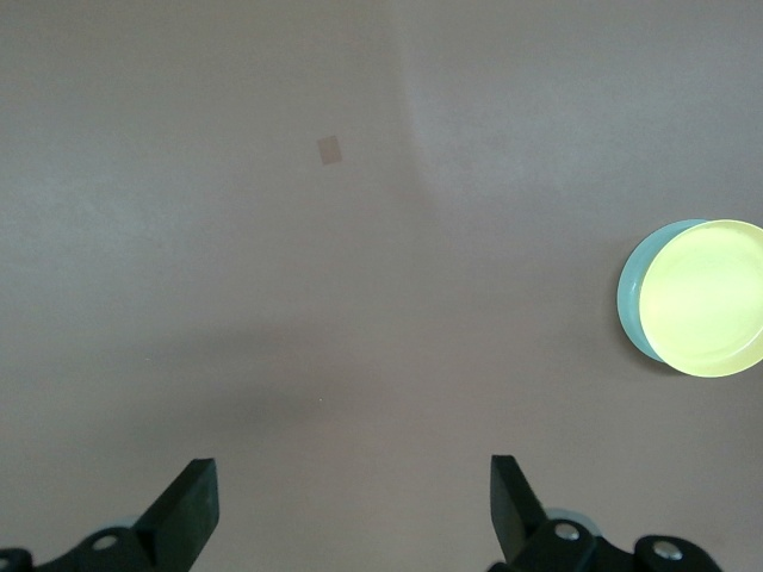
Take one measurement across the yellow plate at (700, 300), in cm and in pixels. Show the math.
Real size ≈ 17.8 cm
Opposite edges: (701, 224), (701, 375)
Size in pixels = 375 − 224 = 151 px
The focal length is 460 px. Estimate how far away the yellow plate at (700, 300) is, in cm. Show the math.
Distance = focal length × real size / size in pixels = 460 × 17.8 / 151 = 54.2 cm
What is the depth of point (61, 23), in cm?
52.0
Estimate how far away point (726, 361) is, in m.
0.544
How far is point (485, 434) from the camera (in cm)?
58.9
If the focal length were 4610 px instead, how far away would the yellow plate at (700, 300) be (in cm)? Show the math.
Distance = focal length × real size / size in pixels = 4610 × 17.8 / 151 = 543.4 cm
